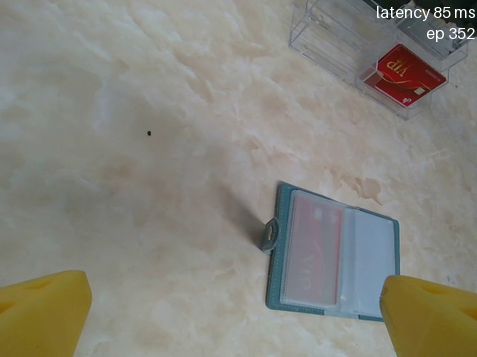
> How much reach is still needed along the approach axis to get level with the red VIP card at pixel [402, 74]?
29.2 centimetres
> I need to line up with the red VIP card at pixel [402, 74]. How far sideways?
19.4 centimetres to the right
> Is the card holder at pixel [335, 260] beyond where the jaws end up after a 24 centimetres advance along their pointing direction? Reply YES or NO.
NO
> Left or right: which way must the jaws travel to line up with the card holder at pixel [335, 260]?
right
